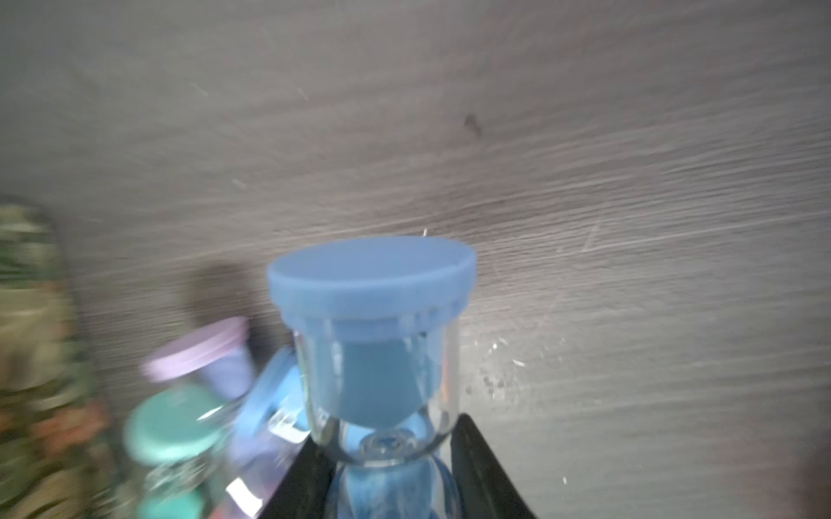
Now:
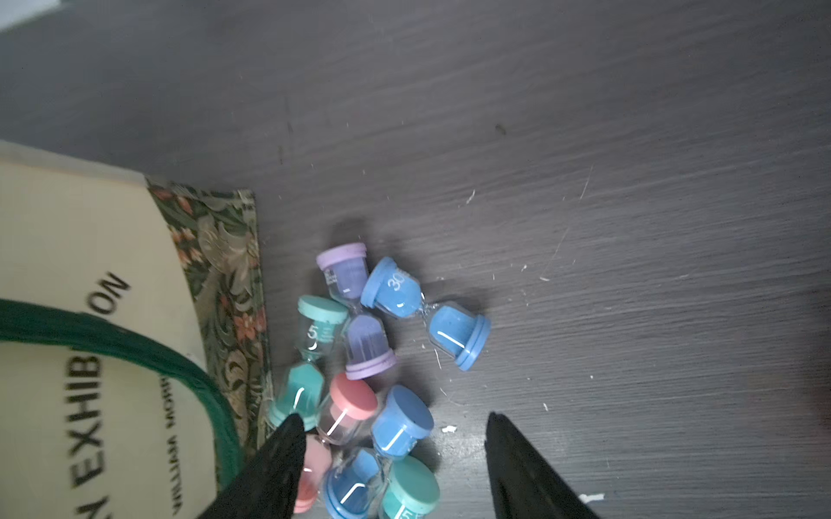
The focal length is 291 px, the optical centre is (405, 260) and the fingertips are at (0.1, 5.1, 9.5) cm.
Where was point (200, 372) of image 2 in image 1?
out of view
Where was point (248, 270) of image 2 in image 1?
[50, 343]
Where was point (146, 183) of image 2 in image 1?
out of view
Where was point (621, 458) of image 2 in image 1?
out of view
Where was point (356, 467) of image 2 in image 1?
out of view
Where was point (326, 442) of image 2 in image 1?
out of view
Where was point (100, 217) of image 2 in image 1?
out of view
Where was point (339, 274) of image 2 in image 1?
[204, 374]
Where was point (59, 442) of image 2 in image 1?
out of view
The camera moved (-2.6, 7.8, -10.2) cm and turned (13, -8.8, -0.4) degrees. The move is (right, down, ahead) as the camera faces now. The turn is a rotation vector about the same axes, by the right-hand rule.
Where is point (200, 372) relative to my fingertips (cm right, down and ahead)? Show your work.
Same point in image 1: out of view, so can't triangulate
Depth by eye ≈ 18.2 cm
Right of the camera ≈ -12.8 cm
Down from the camera ≈ 6.5 cm
Offset = (right, down, depth) − fingertips = (-12.8, 6.5, 18.2) − (0.1, 5.1, 9.5) = (-12.9, 1.4, 8.7) cm
Is that point where the fingertips would close? no
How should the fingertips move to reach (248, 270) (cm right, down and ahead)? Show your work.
Same point in image 1: (50, 343)
Lens distortion: small
Corrected for the turn = (50, 343) rotated by (-13, 8.8, 0.4) degrees = (120, 398)
Shift in x = 120 − 248 = -128 px
Pixels from centre = 120 − 405 = -285 px
Depth = (focal length × move right − pixels from centre × move ahead) ÷ shift = (291 × (-2.6) − (-285) × (-10.2)) ÷ (-128) = (-756.6 − 2907) ÷ (-128) = -3663.6 ÷ (-128) = 28.6 cm
Right of the camera = (x − centre x) × depth ÷ focal length = (248 − 405) × 28.6 ÷ 291 = -15.4 cm
Down from the camera = (y − centre y) × depth ÷ focal length = (270 − 260) × 28.6 ÷ 291 = 1.0 cm
Offset = (right, down, depth) − fingertips = (-15.4, 1.0, 28.6) − (0.1, 5.1, 9.5) = (-15.5, -4.1, 19.1) cm
Is that point where the fingertips would close? no
